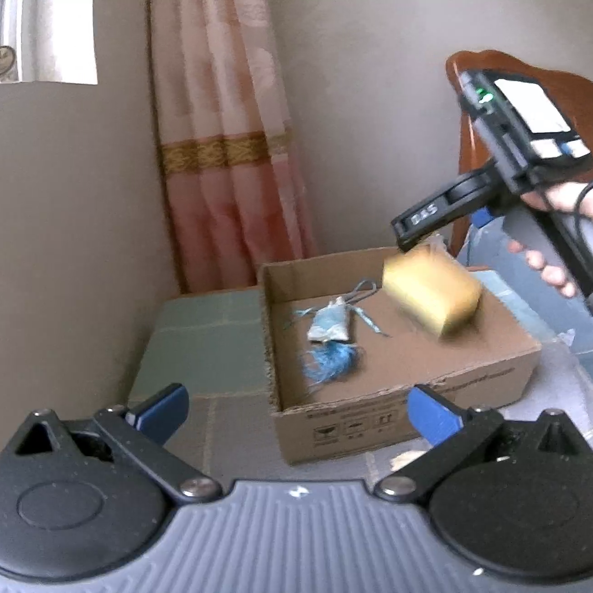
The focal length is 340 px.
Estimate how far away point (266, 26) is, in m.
0.555
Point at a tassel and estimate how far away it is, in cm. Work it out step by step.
Pixel: (333, 359)
Edge pixels: (304, 371), (358, 349)
Size in the image = sqrt((358 - 304)^2 + (371 - 349)^2) = 58 px
Physical size ≈ 6.1 cm
Depth = focal length * physical size / size in the image = 340 * 6.1 / 58 = 35.8 cm
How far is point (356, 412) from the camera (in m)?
0.248
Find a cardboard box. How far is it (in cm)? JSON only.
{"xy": [485, 365], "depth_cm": 24.8}
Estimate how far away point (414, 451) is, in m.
0.270
